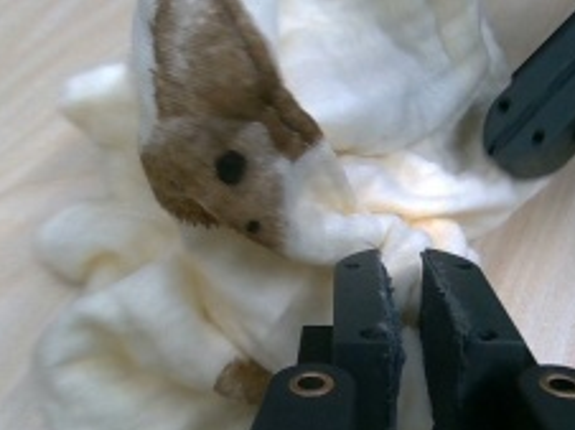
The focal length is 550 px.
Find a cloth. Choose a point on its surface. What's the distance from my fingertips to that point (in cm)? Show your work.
Where the fingertips would meet: at (400, 299), depth ≈ 11.4 cm
Cloth: at (283, 118), depth ≈ 8.3 cm
Ahead = object depth − fingertip depth = 8.3 − 11.4 = -3.1 cm
Right of the fingertips ≈ -2.0 cm
Down from the fingertips ≈ -2.9 cm
Distance = √(ahead² + right² + down²) = √((-3.1)² + (-2.0)² + (-2.9)²) = 4.7 cm
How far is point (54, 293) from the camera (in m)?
0.132
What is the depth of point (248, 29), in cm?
7.9
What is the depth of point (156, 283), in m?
0.108
